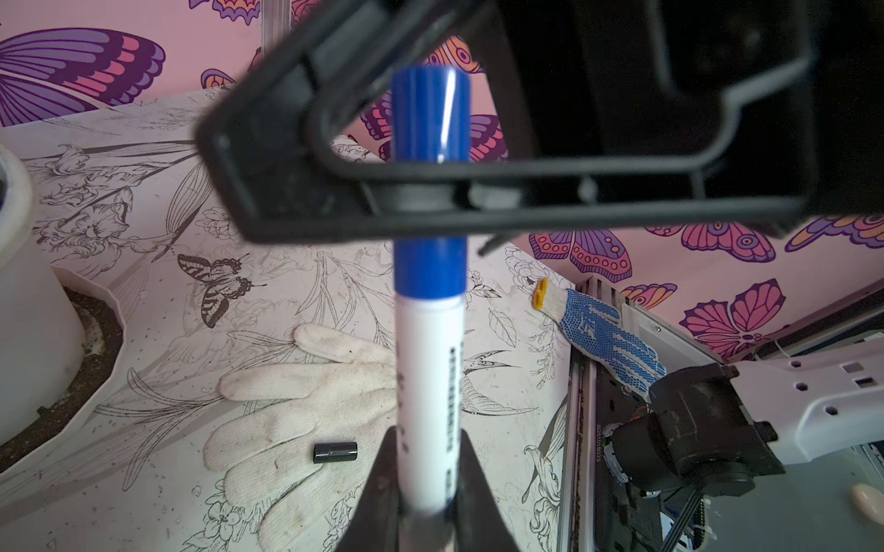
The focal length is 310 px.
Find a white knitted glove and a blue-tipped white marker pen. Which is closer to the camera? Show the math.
White knitted glove: at (342, 405), depth ≈ 28.8 cm
Blue-tipped white marker pen: at (434, 462), depth ≈ 6.4 cm
Comparison: 6.4 < 28.8
Closer: blue-tipped white marker pen
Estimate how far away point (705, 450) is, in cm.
25.3
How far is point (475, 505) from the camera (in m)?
0.064
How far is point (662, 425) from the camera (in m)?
0.286
